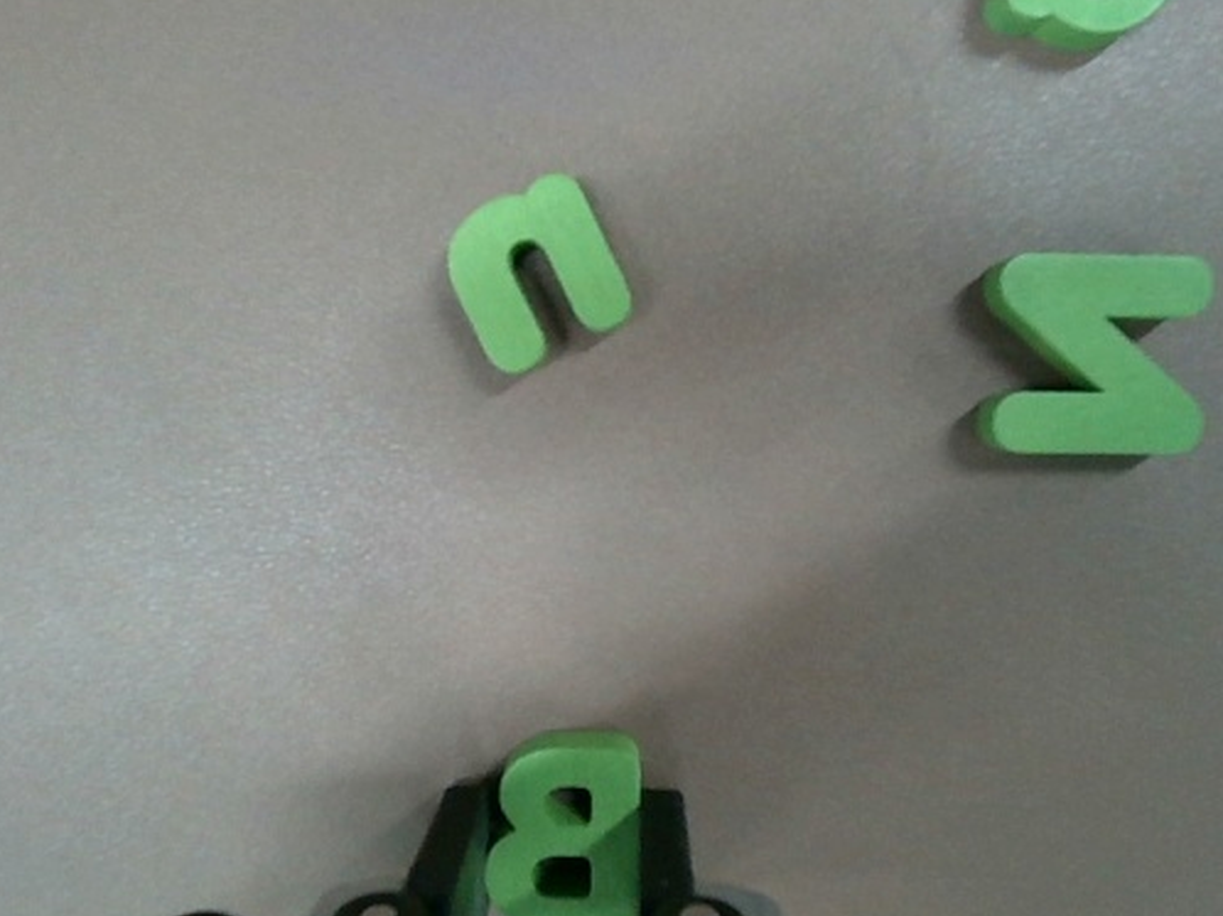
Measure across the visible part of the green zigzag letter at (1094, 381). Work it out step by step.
Physical size ~ 2.9 cm
Opposite edges: (1093, 452), (1097, 255)
Apparent size = sqrt((1097 - 1093)**2 + (452 - 255)**2) = 197 px
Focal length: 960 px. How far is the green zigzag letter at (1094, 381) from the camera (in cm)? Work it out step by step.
Depth = focal length * physical size / apparent size = 960 * 2.9 / 197 = 14.1 cm
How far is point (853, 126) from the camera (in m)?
0.145
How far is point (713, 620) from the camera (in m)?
0.153
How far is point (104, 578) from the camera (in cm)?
15.2
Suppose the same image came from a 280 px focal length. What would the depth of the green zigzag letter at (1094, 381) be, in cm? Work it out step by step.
Depth = focal length * physical size / apparent size = 280 * 2.9 / 197 = 4.1 cm
